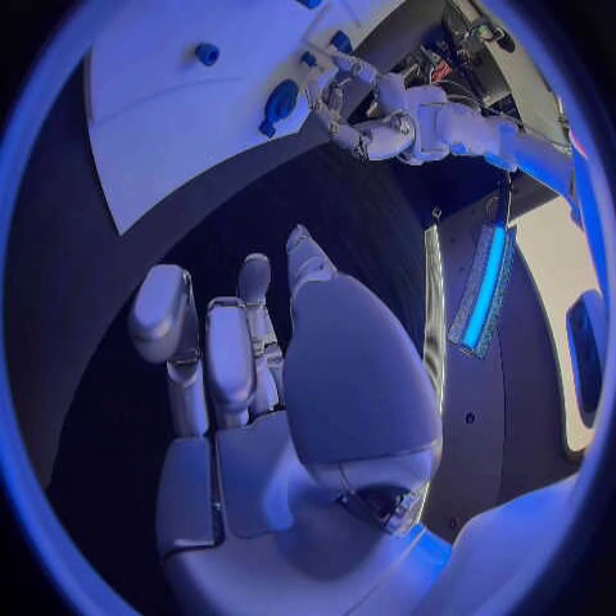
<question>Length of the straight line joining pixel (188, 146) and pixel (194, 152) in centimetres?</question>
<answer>1.5</answer>
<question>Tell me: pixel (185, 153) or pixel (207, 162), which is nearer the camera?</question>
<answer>pixel (185, 153)</answer>
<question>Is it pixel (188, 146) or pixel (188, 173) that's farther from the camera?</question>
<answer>pixel (188, 173)</answer>
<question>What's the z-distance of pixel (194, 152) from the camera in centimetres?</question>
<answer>14.1</answer>
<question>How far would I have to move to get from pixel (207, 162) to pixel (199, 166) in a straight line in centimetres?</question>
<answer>1.3</answer>
